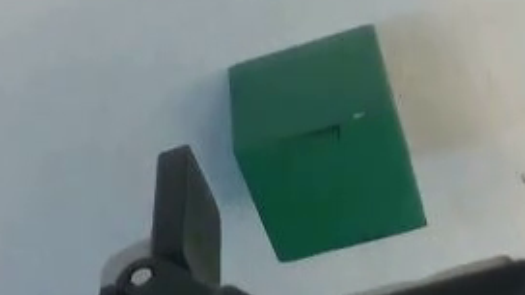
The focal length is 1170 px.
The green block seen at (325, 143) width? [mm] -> 50 millimetres.
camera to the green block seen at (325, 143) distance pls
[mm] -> 353 millimetres.
